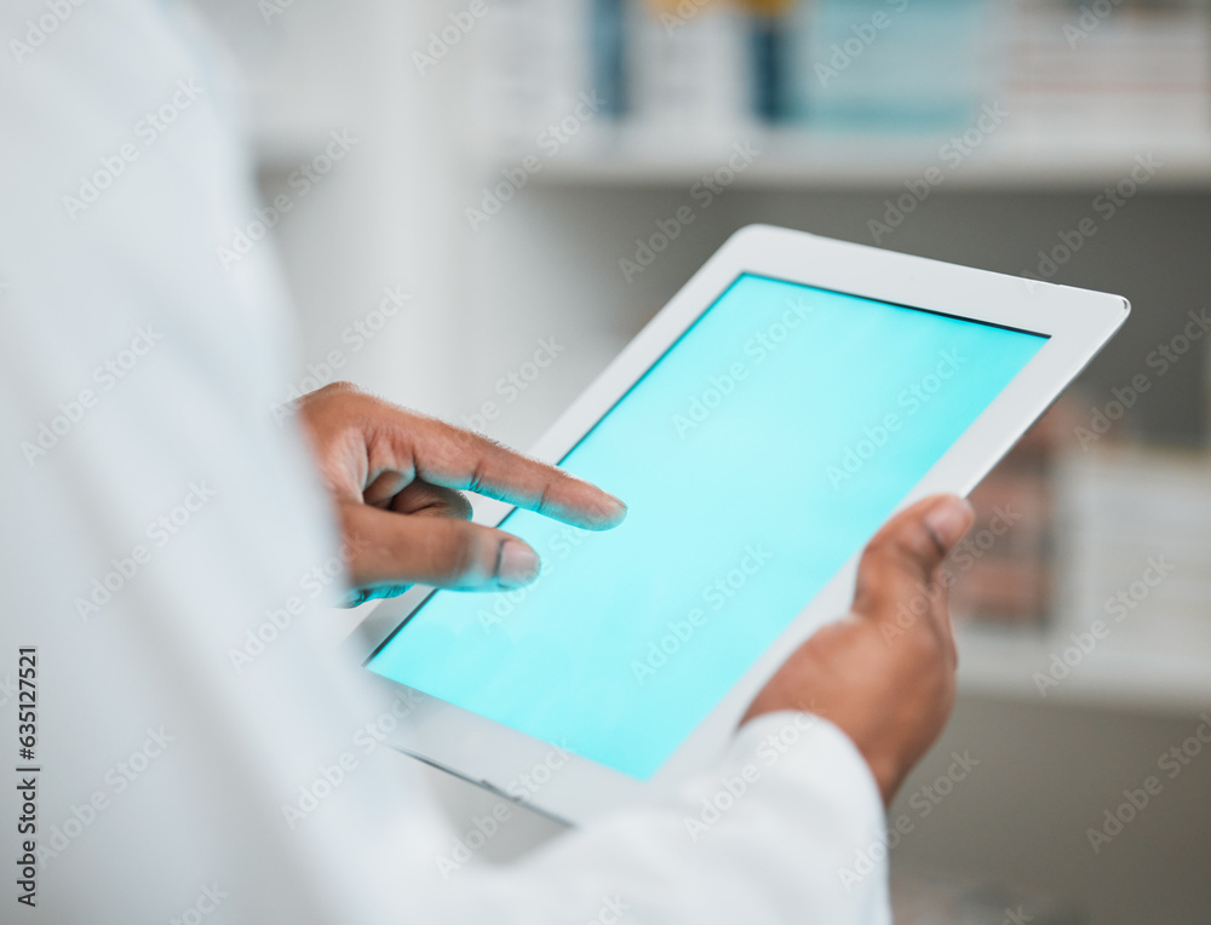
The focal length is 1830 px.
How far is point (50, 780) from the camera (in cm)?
46.7
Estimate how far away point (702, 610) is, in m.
0.503
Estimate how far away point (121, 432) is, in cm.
45.5
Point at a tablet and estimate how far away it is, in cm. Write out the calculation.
Position in the image: (723, 511)
Edge pixels: (438, 765), (996, 275)
Apparent size = sqrt((996 - 438)^2 + (765 - 275)^2) = 743 px
True size ≈ 21.0 cm
Distance from the camera = focal length * true size / apparent size = 1830 * 21.0 / 743 = 51.7 cm
